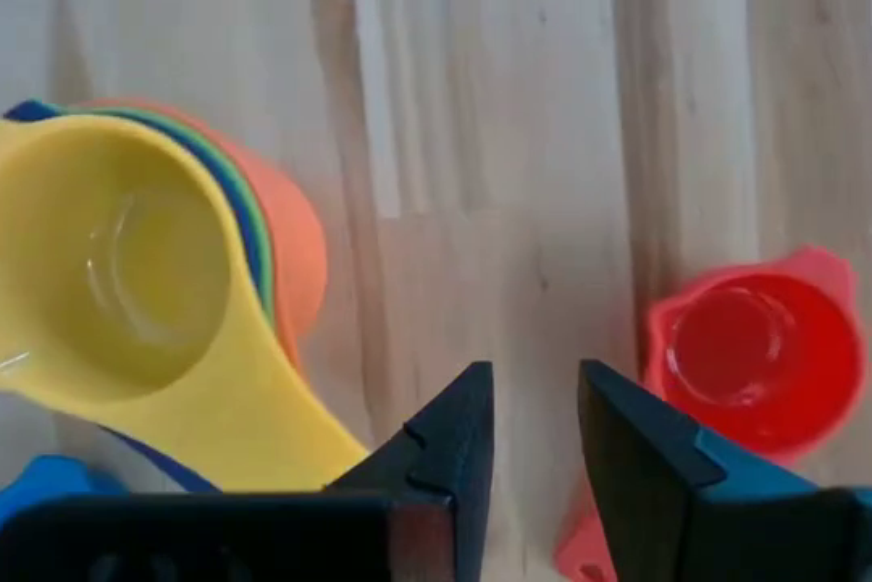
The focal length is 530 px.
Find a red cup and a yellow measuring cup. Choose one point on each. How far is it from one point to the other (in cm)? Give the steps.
Red cup: at (756, 366), depth ≈ 17.0 cm
Yellow measuring cup: at (117, 325), depth ≈ 14.9 cm
Difference across the image ≈ 19.4 cm
Depth difference = 17.0 − 14.9 = 2.1 cm
Distance = √(difference across the image² + depth difference²) = √(19.4² + 2.1²) = 19.5 cm
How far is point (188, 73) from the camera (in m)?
0.187
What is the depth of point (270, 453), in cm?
13.0
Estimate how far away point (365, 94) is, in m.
0.184
